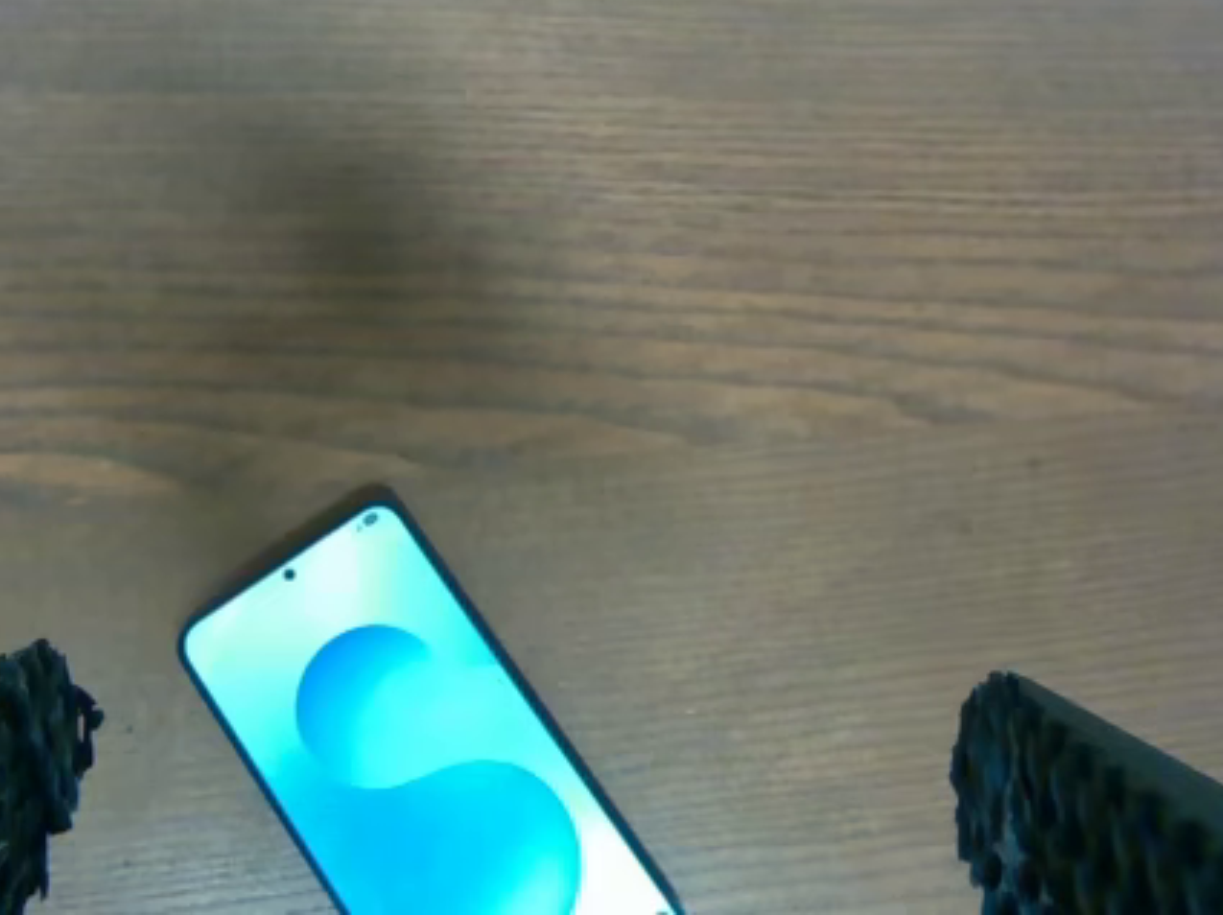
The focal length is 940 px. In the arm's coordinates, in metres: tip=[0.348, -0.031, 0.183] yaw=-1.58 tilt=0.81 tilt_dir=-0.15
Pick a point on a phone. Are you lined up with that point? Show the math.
Phone: pixel (433, 789)
Going straight down, the gripper lands at: (413, 730)
Gap right in the image: about 0.006 m
Gap up in the image: about -0.016 m
Image right, in the arm's axes = (cos(yaw), sin(yaw)) = (cos(-1.58), sin(-1.58)) = (-0.009, -1.000)
Image up, in the arm's axes = (-sin(yaw), cos(yaw)) = (1.000, -0.009)
Move = gap right * image right + gap up * image up = 0.006 * (-0.009, -1.000) + (-0.016) * (1.000, -0.009) = (-0.016, -0.006) m
Goal = tip + move = (0.348, -0.031) + (-0.016, -0.006) = (0.332, -0.037) m
Distance to move = sqrt((-0.016)^2 + (-0.006)^2) = 0.017 m
Lined up (within 0.02 m)? 0.017 < 0.02, so yes
